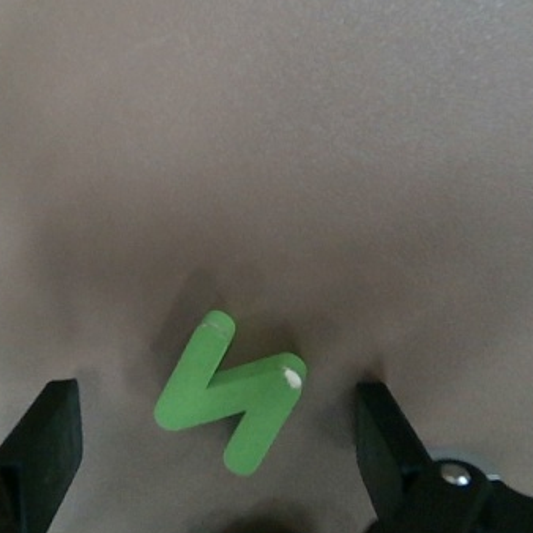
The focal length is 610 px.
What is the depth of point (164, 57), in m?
0.15
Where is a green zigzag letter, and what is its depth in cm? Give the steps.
Position in the image: (226, 390)
Opposite edges: (179, 362), (283, 424)
Apparent size = √((283 - 179)² + (424 - 362)²) = 121 px
Real size ≈ 2.9 cm
Depth = focal length × real size / apparent size = 610 × 2.9 / 121 = 14.6 cm
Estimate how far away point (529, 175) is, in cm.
13.2
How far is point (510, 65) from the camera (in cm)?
12.9
